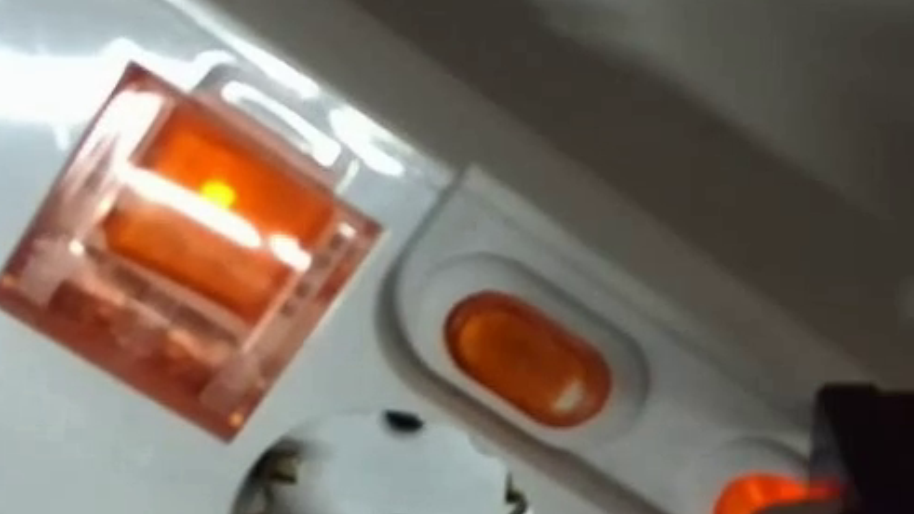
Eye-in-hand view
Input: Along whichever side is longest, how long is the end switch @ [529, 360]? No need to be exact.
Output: Around 22mm, longest side.
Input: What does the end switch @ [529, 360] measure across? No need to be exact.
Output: 12mm
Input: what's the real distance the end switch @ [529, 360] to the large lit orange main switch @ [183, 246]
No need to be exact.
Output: approx 43mm
